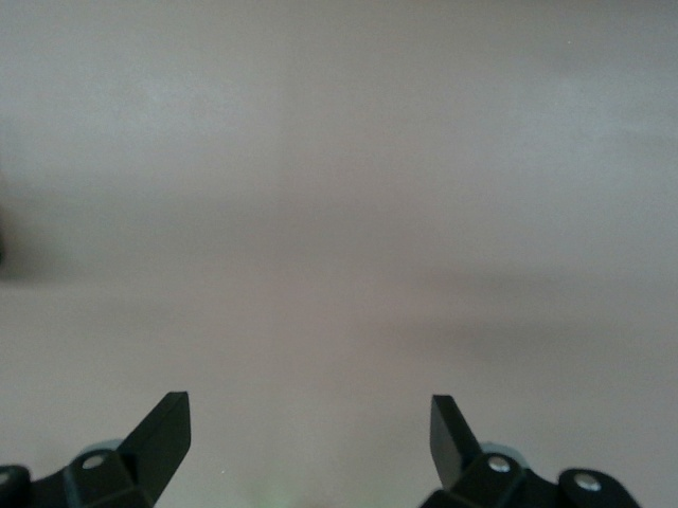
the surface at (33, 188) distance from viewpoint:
54.4 centimeters
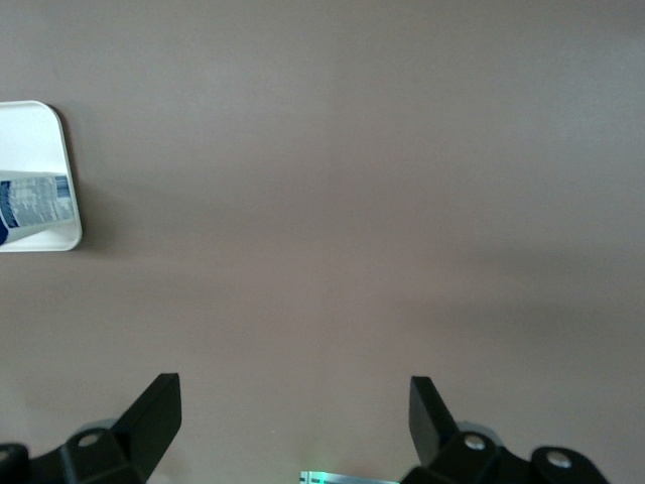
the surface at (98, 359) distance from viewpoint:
65.6 centimeters
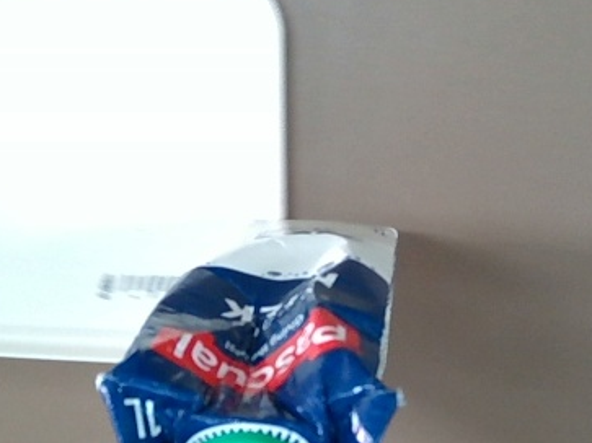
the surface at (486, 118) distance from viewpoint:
33.6 centimeters
